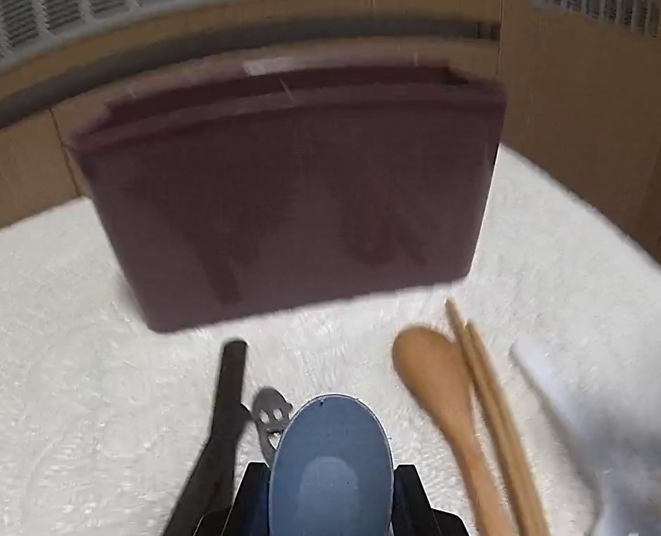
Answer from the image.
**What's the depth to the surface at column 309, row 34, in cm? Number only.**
36.1

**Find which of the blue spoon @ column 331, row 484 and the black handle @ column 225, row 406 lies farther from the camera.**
black handle

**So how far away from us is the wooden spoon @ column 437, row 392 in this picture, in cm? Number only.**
16.7

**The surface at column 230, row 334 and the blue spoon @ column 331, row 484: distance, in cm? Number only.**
11.7

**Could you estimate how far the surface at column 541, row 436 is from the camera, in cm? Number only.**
15.3

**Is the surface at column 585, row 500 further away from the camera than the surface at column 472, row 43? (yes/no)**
no

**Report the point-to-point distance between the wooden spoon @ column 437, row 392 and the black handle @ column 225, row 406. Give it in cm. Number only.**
8.8

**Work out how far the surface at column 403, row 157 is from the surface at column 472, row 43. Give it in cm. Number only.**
32.3

